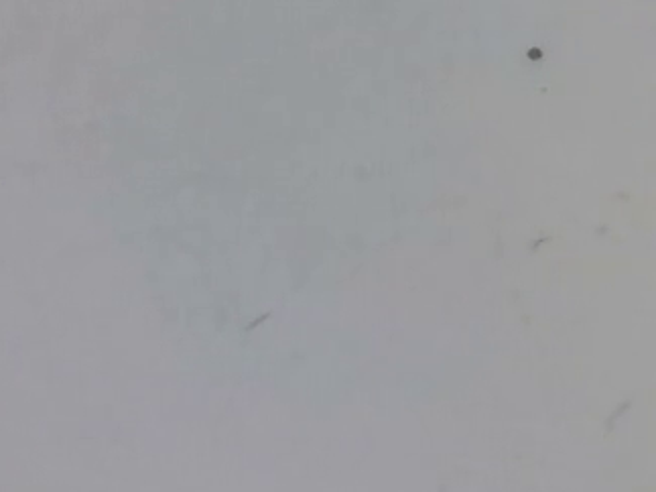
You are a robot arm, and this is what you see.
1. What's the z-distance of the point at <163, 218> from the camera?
It's about 30cm away.
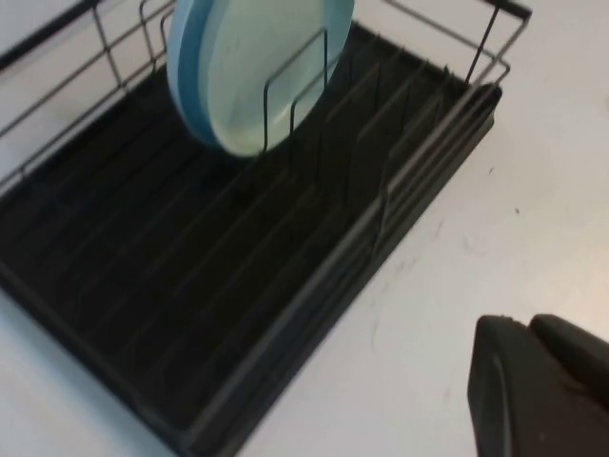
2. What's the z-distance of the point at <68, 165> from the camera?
It's about 55cm away.
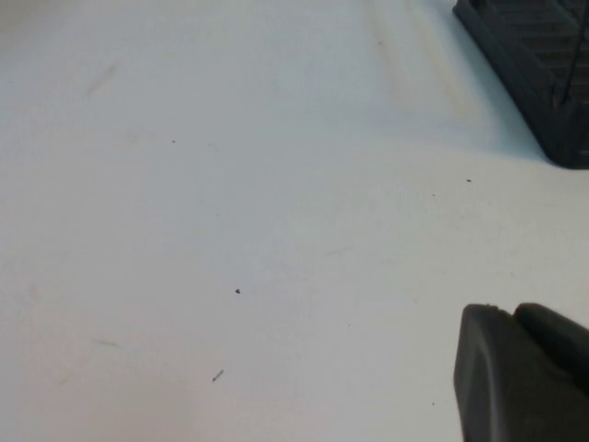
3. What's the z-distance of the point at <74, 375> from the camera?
It's about 25cm away.
